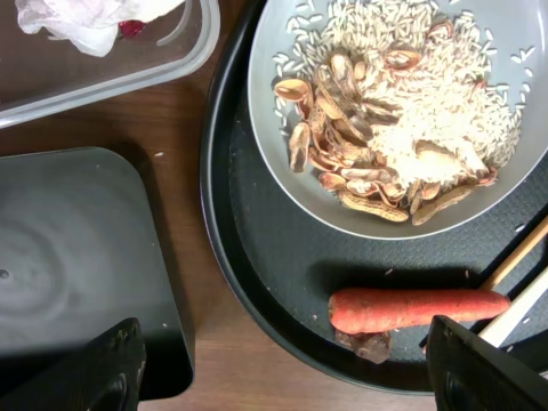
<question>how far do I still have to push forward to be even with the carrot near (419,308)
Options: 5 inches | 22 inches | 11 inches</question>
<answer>5 inches</answer>
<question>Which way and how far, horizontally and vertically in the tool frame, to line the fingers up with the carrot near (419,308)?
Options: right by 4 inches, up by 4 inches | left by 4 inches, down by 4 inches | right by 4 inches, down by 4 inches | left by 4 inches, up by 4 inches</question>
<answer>right by 4 inches, down by 4 inches</answer>
